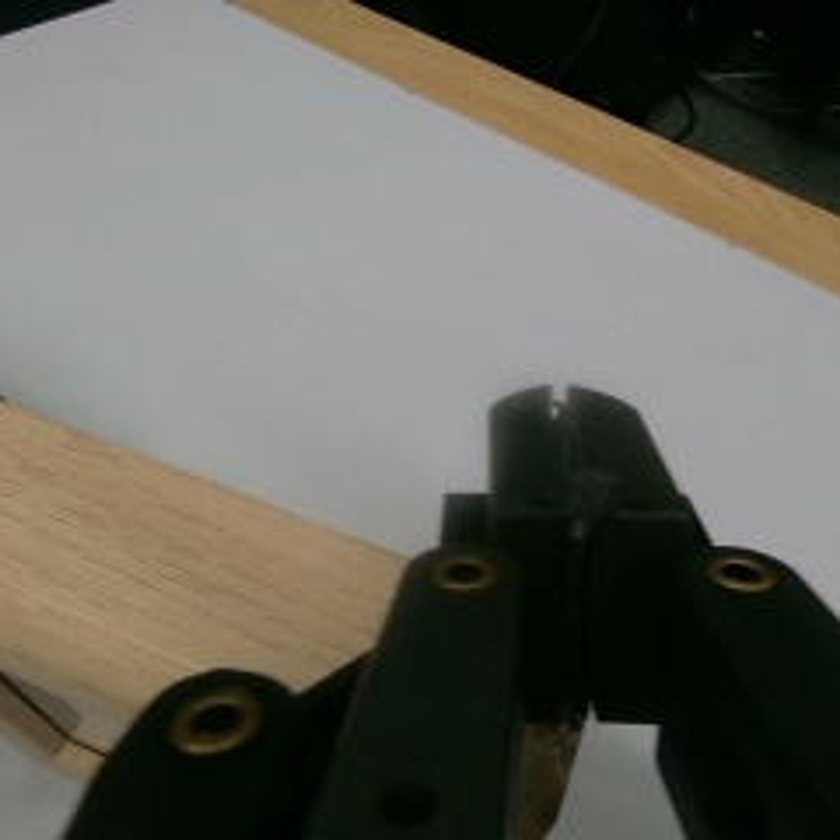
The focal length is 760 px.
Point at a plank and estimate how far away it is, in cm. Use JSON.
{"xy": [40, 526], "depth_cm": 8.7}
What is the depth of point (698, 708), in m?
0.069
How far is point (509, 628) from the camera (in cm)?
6.4
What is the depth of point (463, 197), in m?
0.361
